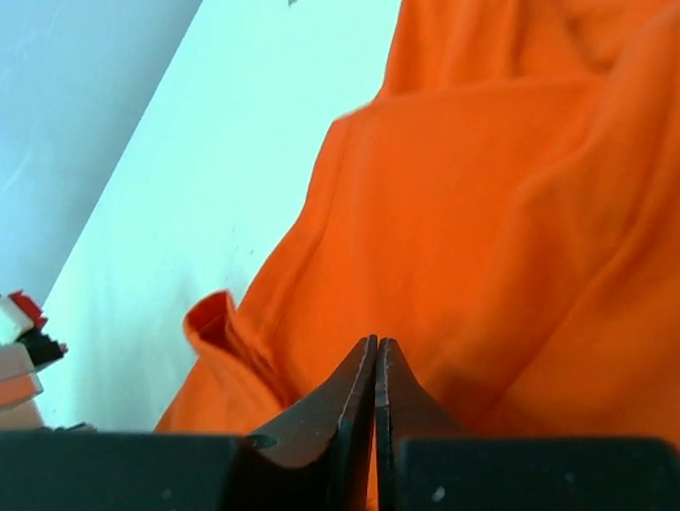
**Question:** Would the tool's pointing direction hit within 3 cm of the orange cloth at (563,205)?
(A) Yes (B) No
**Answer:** B

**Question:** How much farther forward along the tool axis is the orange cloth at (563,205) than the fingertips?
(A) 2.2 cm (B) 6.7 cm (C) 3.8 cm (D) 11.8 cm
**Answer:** A

